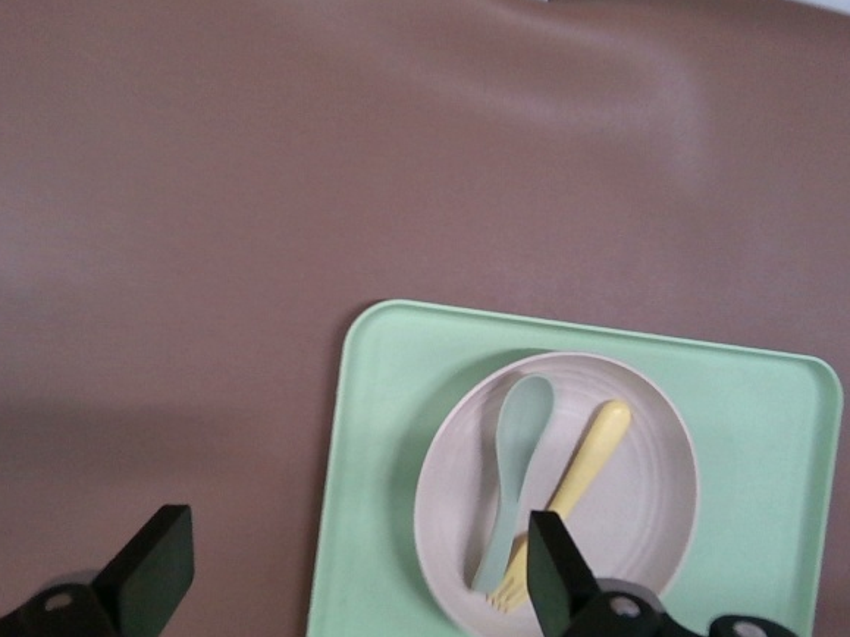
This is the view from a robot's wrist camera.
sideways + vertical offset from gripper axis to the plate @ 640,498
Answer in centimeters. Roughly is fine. right by 17 cm; down by 7 cm
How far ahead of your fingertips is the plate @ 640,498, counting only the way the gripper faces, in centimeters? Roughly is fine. 20 cm
